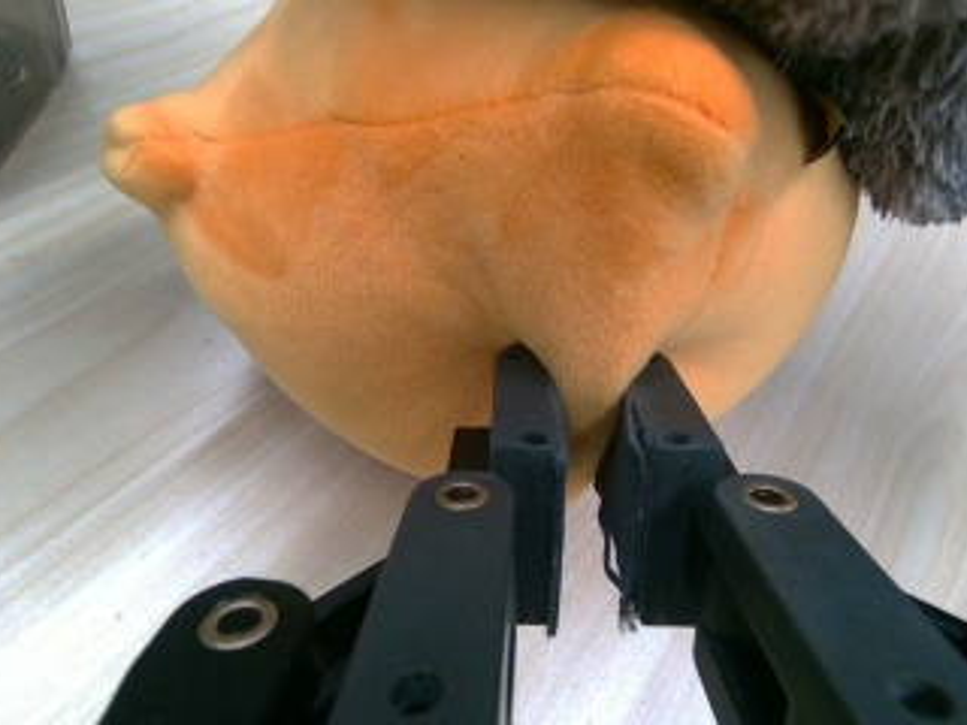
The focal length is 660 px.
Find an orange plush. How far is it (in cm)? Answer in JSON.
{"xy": [451, 179], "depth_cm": 10.4}
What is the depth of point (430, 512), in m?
0.070
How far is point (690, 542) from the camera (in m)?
0.078
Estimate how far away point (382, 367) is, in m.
0.107
